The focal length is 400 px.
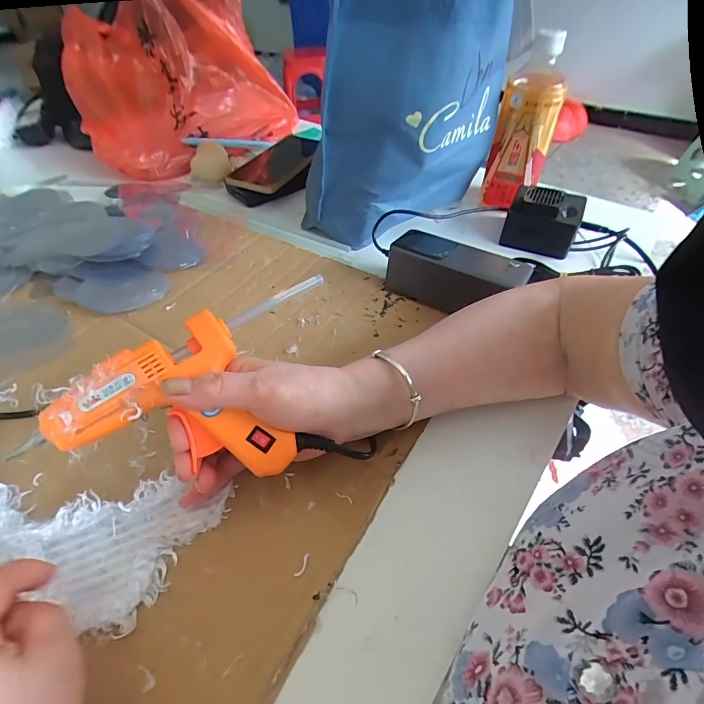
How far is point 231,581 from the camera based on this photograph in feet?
0.787

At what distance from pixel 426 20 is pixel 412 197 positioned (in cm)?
15.6

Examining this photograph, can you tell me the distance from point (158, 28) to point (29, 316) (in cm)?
55.4

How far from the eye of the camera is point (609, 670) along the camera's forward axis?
0.158 m

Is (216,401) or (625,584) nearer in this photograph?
(625,584)

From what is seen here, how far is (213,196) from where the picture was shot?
577 mm

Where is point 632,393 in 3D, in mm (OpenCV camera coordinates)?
(179, 26, 254)

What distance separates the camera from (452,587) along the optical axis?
0.805 ft

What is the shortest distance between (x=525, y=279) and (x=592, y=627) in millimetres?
274

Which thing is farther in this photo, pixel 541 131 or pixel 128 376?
pixel 541 131

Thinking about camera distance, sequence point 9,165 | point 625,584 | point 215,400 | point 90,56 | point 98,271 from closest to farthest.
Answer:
point 625,584
point 215,400
point 98,271
point 90,56
point 9,165

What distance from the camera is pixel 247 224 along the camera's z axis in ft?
1.739

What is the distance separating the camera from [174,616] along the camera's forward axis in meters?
0.229

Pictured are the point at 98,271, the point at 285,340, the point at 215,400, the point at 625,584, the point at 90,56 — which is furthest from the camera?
the point at 90,56

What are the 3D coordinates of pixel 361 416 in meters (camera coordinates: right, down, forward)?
(0.006, 0.044, 0.269)

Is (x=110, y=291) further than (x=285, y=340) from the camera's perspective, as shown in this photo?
Yes

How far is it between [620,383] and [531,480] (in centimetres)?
9.0

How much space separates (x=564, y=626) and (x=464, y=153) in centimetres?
44.6

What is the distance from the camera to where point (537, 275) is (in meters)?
0.388

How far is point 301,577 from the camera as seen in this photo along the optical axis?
24.2 cm

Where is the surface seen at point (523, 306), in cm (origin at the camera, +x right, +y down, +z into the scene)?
(12.8, -3.4, 29.7)

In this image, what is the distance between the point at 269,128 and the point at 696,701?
0.804m

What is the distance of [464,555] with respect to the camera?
258 mm
